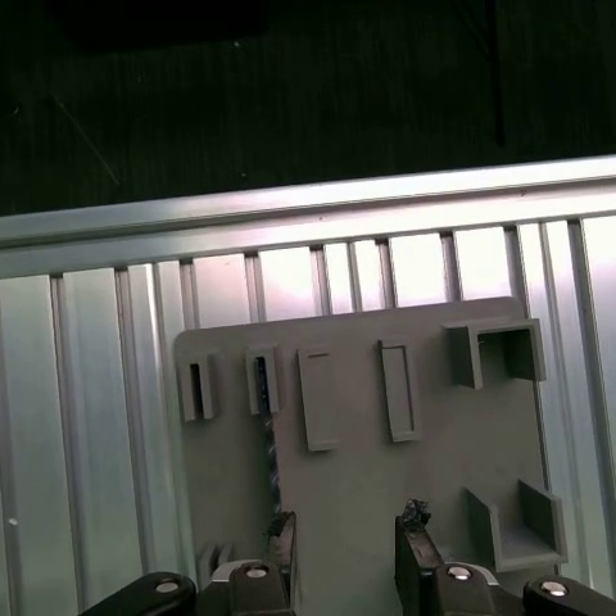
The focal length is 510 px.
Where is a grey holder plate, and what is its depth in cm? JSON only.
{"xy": [401, 404], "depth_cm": 28.9}
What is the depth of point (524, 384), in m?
0.301
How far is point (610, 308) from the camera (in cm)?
30.9
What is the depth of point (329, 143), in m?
1.101
